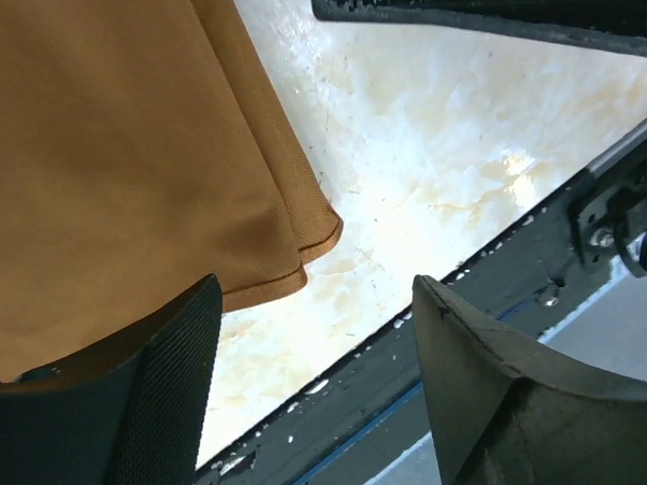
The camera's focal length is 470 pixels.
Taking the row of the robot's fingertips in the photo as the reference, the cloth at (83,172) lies above it.
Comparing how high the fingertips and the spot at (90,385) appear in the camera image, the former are higher.
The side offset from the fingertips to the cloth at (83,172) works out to 3.1 inches to the left.
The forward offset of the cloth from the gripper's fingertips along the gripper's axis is 1.3 inches.
